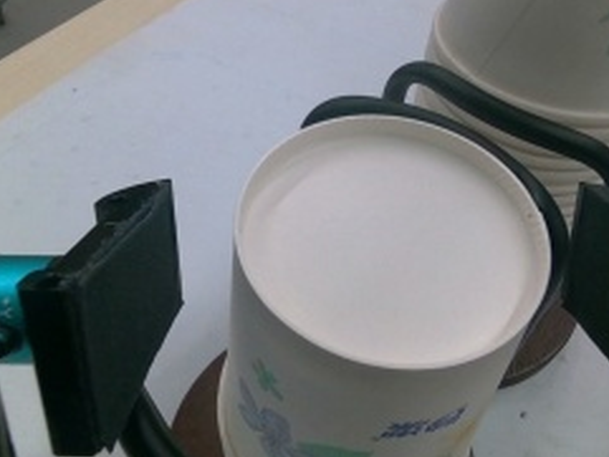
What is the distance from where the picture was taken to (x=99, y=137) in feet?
1.000

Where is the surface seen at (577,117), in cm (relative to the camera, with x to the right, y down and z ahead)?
(7.0, -2.9, 13.7)

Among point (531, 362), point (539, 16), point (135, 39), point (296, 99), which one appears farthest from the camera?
point (135, 39)

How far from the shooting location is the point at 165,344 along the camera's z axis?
0.756 feet

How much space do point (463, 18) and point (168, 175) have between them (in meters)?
0.185

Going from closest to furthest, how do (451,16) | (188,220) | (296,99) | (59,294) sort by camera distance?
(59,294)
(451,16)
(188,220)
(296,99)

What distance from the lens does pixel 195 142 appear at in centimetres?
30.4

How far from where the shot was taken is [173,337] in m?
0.233

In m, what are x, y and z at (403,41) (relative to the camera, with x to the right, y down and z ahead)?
(0.068, -0.128, 0.369)

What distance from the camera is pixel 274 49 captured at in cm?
36.0

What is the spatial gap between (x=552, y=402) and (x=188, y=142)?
0.716ft

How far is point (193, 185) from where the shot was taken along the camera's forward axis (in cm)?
28.5

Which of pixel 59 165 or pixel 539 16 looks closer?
pixel 539 16

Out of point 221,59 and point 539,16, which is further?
point 221,59

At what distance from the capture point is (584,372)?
0.736ft

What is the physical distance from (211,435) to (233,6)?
12.07 inches

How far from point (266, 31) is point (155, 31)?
75 millimetres

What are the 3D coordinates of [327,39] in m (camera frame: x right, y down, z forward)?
(0.016, -0.129, 0.368)

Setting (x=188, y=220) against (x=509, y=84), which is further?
(x=188, y=220)

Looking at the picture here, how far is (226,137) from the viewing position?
12.09 inches

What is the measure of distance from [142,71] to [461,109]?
258 millimetres

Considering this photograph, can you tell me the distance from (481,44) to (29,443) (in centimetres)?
20.5

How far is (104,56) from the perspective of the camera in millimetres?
350
